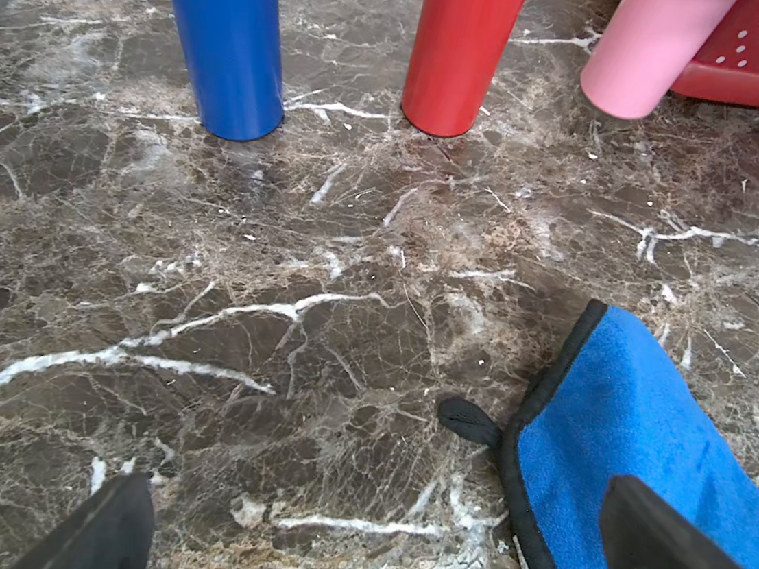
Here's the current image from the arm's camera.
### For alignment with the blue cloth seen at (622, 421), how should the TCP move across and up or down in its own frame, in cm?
right by 12.0 cm / down by 8.4 cm

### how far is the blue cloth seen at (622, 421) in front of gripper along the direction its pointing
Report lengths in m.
0.099 m

